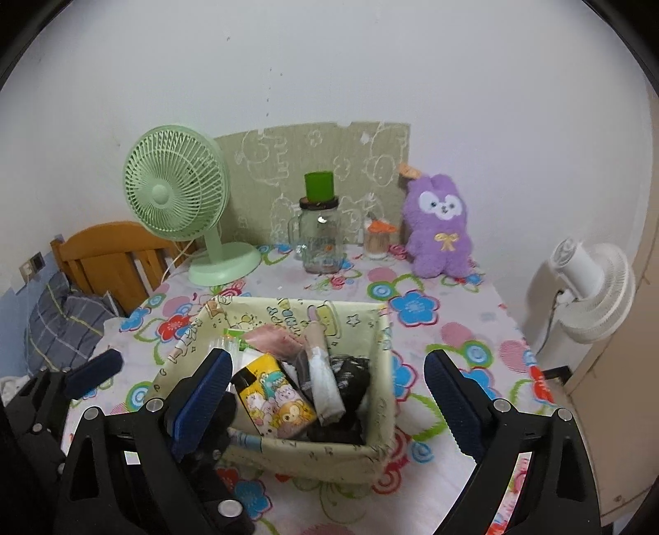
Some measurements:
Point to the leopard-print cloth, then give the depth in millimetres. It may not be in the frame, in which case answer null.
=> null
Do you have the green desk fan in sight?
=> Yes
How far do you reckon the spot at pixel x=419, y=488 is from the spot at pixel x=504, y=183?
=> 619 mm
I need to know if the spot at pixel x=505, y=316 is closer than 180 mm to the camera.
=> No
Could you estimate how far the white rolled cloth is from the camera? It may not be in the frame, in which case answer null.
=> 191 mm
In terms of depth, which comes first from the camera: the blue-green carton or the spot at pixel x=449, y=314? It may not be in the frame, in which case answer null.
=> null
